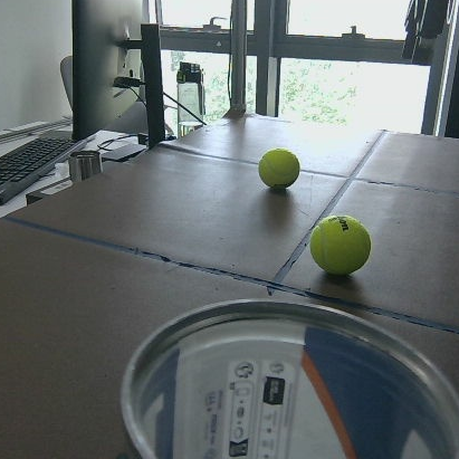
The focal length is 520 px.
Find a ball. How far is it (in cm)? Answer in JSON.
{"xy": [340, 244], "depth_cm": 56.0}
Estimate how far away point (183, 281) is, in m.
0.57
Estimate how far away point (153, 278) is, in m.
0.57
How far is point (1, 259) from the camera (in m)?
0.60
